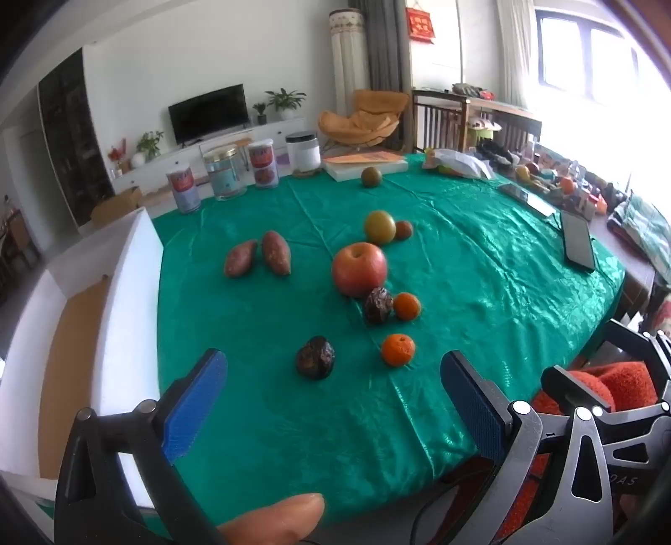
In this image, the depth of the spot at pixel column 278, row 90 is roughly 2.31m.
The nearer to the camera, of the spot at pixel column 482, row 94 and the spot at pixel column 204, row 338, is the spot at pixel column 204, row 338.
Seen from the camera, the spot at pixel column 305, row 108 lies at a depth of 2.54m.
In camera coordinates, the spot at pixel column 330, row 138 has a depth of 2.09m.
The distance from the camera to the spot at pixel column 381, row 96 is 2.04m.
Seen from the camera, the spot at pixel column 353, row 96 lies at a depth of 2.27m.
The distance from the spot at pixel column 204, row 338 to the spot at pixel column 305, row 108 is 3.04m.
